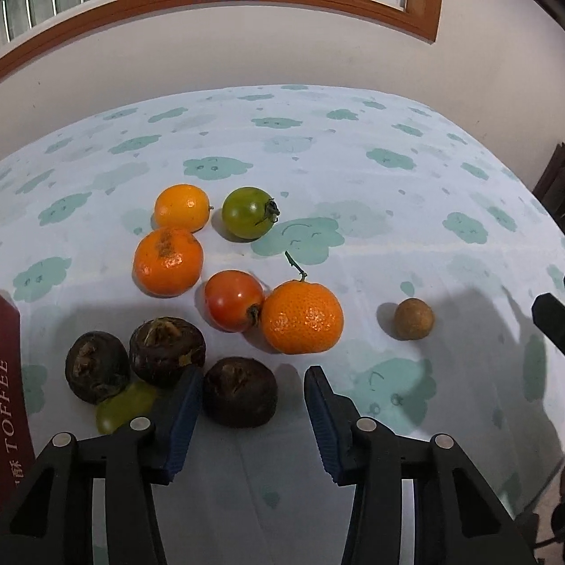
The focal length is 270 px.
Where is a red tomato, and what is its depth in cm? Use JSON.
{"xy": [235, 301], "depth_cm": 13.1}
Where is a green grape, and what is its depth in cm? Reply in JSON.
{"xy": [125, 405], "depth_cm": 10.0}
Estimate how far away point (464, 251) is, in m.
0.19
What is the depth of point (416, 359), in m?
0.14
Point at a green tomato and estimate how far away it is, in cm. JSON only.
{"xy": [249, 212], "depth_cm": 16.4}
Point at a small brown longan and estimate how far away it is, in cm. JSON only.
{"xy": [413, 319], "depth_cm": 13.5}
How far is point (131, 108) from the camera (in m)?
0.38
